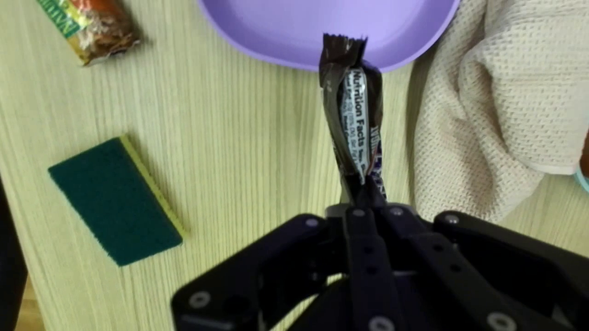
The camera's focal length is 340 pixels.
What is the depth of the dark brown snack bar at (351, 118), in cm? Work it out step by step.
Actual size ≈ 6.2 cm
Opposite edges: (349, 38), (353, 174)
Apparent size = √((353 − 349)² + (174 − 38)²) = 136 px
Distance from the camera = focal length × actual size ÷ apparent size = 340 × 6.2 ÷ 136 = 15.5 cm
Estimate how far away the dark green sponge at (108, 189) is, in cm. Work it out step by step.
Actual size ≈ 10.8 cm
Opposite edges: (85, 151), (150, 255)
Apparent size = √((150 − 85)² + (255 − 151)²) = 123 px
Distance from the camera = focal length × actual size ÷ apparent size = 340 × 10.8 ÷ 123 = 29.9 cm
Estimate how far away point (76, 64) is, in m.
0.269
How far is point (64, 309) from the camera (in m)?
0.355
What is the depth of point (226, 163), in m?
0.299
